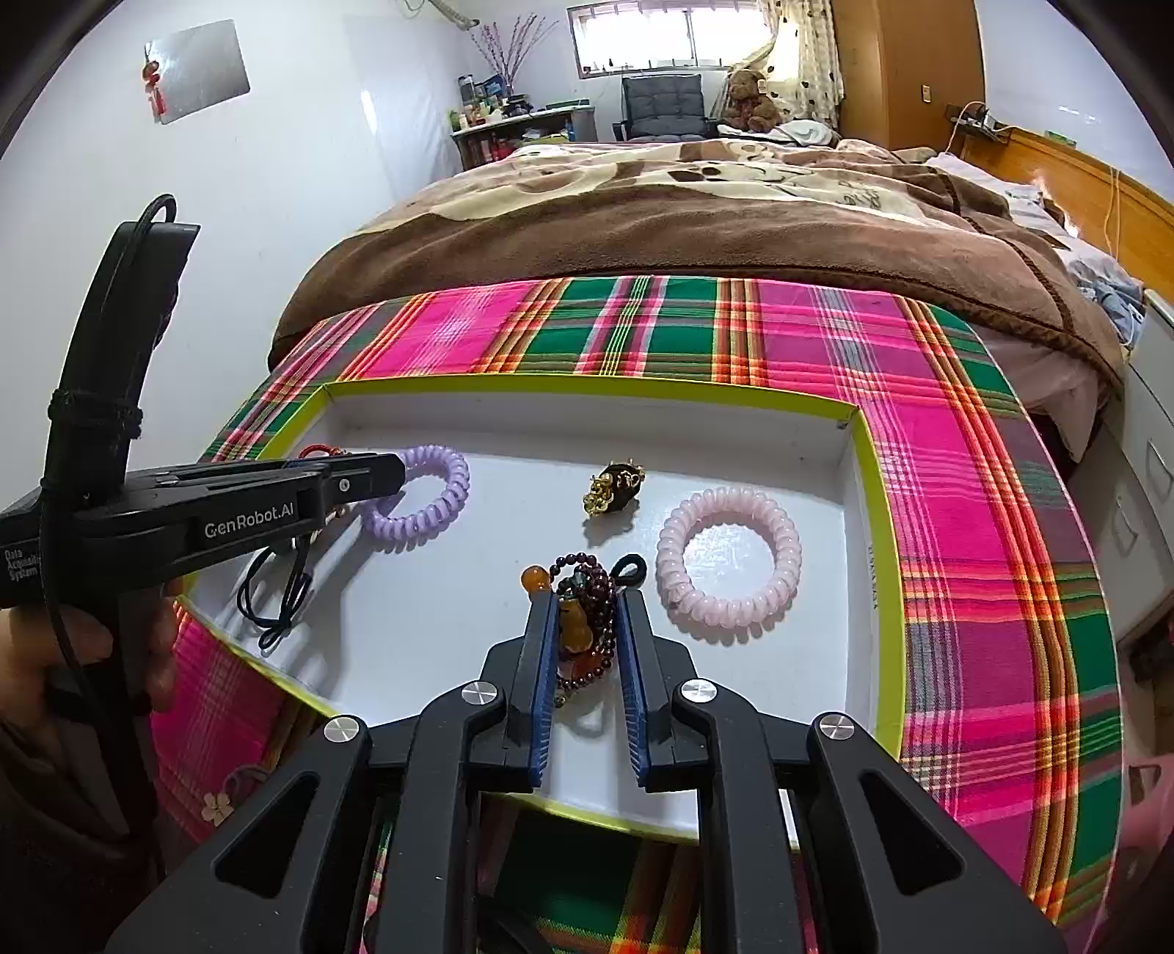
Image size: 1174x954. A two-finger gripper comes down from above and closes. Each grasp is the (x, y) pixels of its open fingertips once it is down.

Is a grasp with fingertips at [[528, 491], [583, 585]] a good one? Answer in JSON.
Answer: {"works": false, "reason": "misses"}

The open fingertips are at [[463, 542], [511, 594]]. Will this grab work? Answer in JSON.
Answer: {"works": false, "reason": "misses"}

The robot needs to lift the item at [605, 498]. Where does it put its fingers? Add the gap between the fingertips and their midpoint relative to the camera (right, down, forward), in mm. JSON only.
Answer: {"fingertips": [[588, 476], [642, 528]], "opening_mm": 35, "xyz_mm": [12, 3, 174]}

